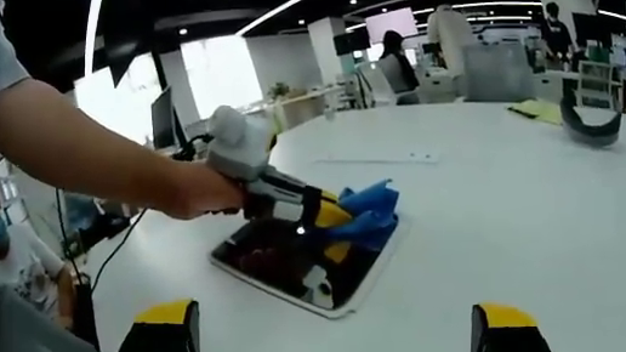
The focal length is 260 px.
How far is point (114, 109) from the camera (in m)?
3.075
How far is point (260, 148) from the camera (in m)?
0.276
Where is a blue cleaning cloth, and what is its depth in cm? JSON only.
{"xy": [371, 204], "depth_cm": 30.6}
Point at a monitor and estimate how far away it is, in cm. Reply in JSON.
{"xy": [398, 21], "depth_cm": 241.2}
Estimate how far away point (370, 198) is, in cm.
30.6
